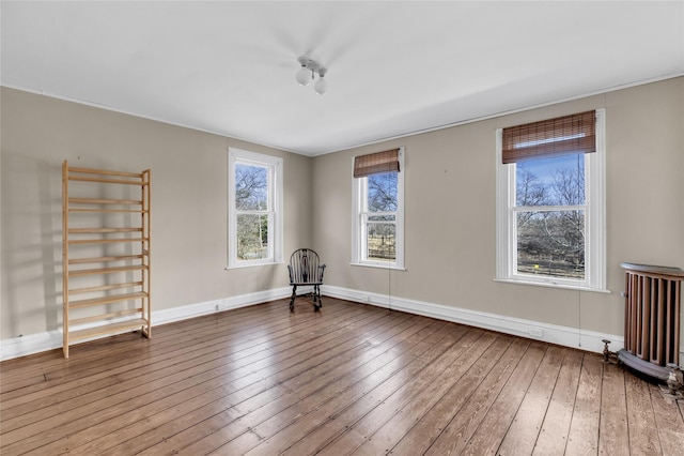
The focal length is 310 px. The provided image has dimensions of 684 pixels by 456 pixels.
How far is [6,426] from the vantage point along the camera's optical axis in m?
1.95

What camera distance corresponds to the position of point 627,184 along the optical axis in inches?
115

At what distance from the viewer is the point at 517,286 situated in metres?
3.54

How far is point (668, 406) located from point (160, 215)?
16.8 feet

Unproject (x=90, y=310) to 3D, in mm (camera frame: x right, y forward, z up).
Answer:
(-2767, 3383, -910)

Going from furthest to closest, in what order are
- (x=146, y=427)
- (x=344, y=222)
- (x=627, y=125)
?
(x=344, y=222)
(x=627, y=125)
(x=146, y=427)

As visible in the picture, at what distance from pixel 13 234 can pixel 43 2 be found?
2.26 m

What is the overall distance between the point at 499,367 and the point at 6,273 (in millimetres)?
4686

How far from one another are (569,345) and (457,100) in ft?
9.22

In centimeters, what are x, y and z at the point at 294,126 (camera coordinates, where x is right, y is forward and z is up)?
(-65, 418, 137)

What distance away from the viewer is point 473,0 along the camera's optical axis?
72.0 inches

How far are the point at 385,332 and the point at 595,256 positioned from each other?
2322 millimetres

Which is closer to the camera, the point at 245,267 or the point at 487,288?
the point at 487,288

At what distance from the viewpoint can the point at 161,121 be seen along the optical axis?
12.9ft

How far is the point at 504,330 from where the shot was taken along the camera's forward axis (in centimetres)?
361

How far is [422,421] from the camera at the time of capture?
2020mm

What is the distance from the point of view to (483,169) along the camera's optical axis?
3.78m

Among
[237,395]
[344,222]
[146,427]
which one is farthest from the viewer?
[344,222]

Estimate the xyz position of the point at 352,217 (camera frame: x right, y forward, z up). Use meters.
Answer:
(0.17, 5.21, 0.17)

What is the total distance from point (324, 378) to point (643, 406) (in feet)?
7.60

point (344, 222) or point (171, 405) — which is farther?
point (344, 222)

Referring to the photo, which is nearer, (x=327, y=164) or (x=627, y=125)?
(x=627, y=125)

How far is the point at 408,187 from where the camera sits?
177 inches
